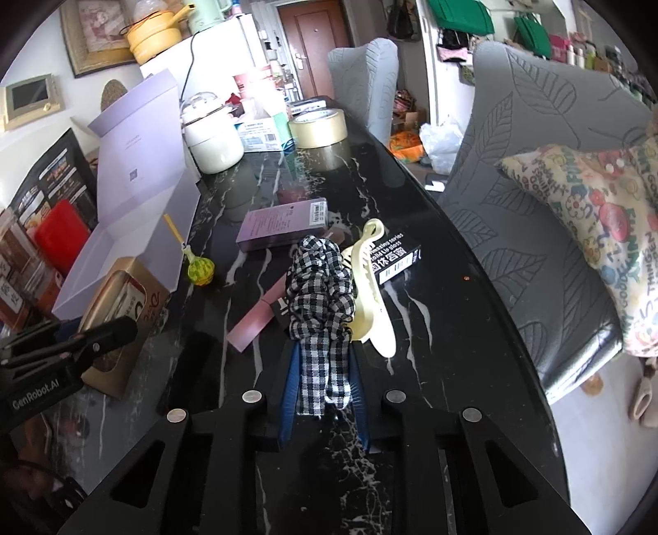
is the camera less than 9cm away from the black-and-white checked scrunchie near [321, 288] No.
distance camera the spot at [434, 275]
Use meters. 0.183m.
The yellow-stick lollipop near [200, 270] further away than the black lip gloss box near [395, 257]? Yes.
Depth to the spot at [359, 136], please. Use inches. 15.9in.
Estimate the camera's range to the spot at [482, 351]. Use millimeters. 137mm.
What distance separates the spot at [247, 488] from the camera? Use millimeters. 42mm.
